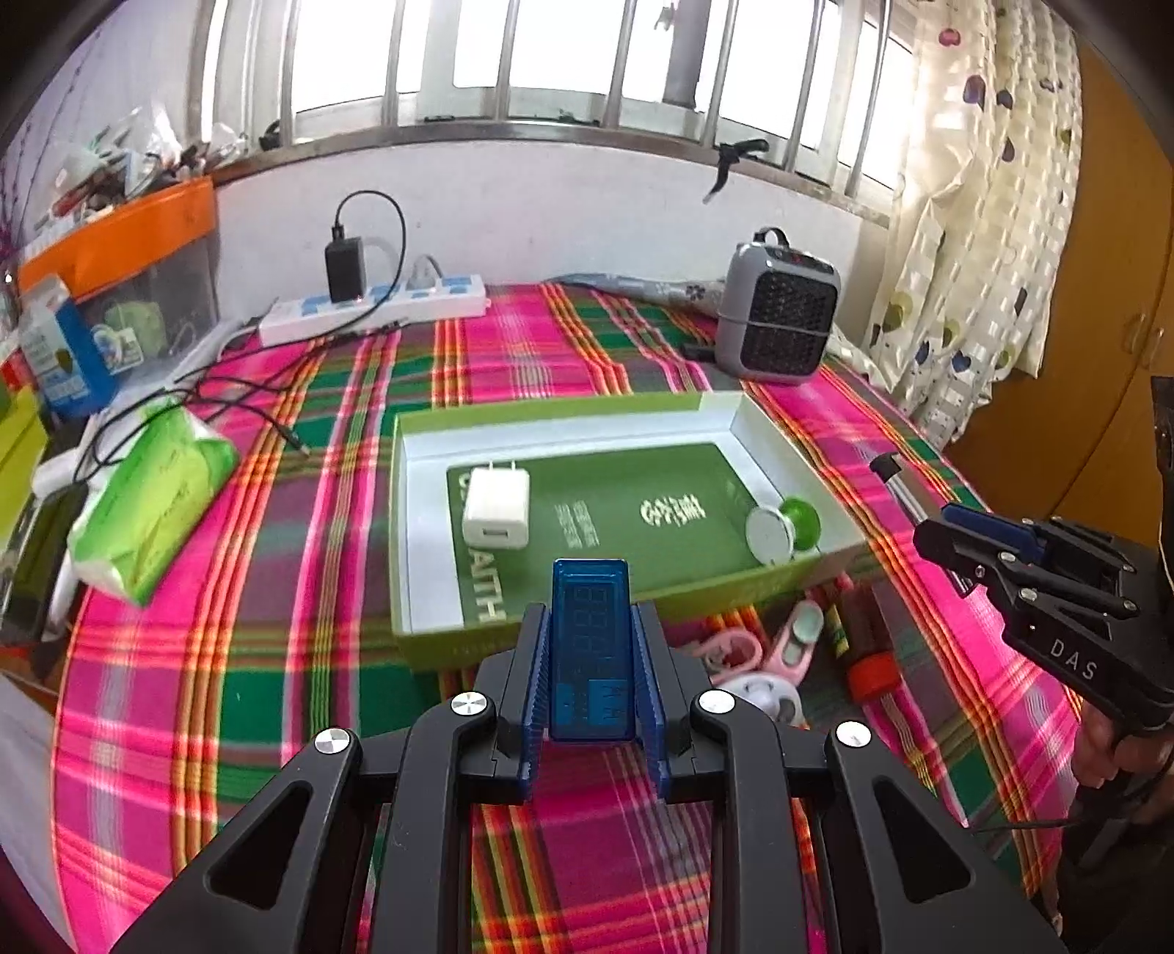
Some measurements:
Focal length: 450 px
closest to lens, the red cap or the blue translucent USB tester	blue translucent USB tester
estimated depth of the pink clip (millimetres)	188
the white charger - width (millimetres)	33
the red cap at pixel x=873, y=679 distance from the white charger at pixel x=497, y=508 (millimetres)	204
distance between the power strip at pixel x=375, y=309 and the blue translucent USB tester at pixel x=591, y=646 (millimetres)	432
